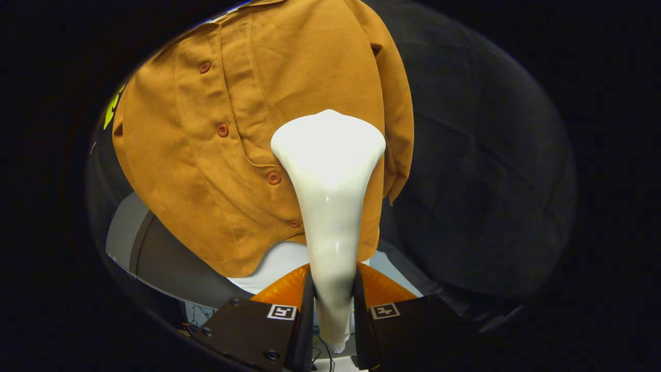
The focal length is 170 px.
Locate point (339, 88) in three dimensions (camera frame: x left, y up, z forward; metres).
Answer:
(-0.005, 0.121, 0.139)

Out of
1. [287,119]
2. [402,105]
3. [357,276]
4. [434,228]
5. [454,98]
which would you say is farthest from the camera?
[434,228]

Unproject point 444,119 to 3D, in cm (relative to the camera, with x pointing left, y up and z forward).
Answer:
(-37.3, 28.5, 42.9)

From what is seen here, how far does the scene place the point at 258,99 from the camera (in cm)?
13.1

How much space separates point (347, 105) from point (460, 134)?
18.58 inches

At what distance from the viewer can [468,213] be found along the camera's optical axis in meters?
0.427

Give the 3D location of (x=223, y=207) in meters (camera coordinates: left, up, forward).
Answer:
(0.148, -0.022, 0.192)

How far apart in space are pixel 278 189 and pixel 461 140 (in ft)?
1.811

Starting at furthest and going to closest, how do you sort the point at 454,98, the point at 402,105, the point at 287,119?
the point at 454,98, the point at 402,105, the point at 287,119

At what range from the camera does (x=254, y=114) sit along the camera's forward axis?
0.140 meters

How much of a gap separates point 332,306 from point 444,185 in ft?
1.949

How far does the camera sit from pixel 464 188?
17.15 inches

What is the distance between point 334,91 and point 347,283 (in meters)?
0.196

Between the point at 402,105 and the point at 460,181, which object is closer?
the point at 402,105

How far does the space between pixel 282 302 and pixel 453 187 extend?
1.999ft

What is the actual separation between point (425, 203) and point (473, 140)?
353mm

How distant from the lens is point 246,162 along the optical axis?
16.4 centimetres

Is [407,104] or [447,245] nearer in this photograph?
[407,104]

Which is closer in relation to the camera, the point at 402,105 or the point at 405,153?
the point at 402,105

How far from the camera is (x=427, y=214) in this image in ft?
2.015

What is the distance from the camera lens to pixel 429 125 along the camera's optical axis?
0.496 m

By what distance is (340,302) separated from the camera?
101mm

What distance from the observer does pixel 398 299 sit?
2.94 inches
